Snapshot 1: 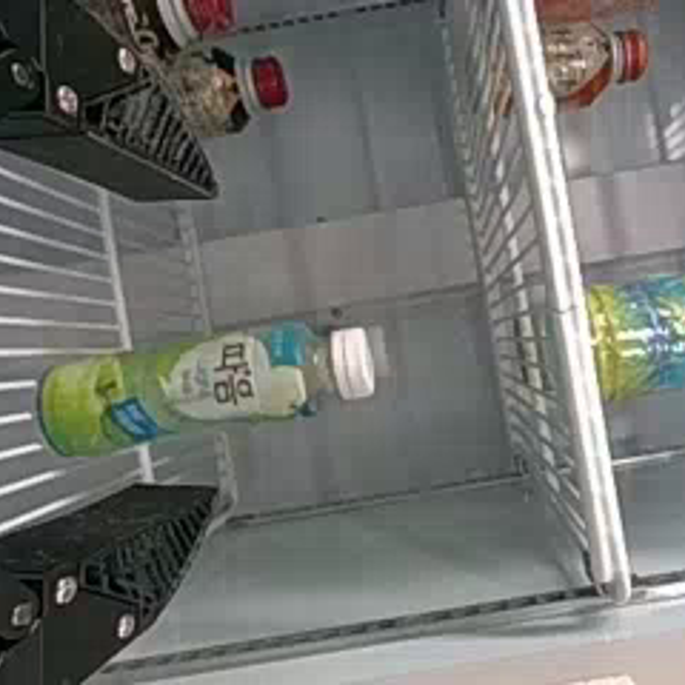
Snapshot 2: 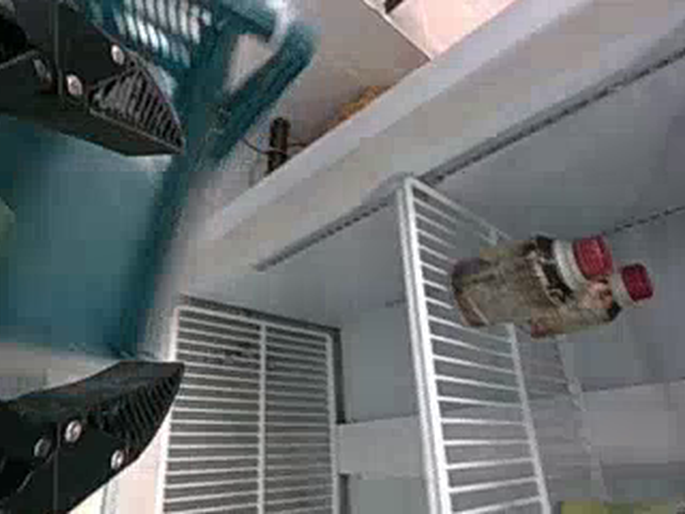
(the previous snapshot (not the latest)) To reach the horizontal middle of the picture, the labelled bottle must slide right.
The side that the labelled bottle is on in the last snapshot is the right.
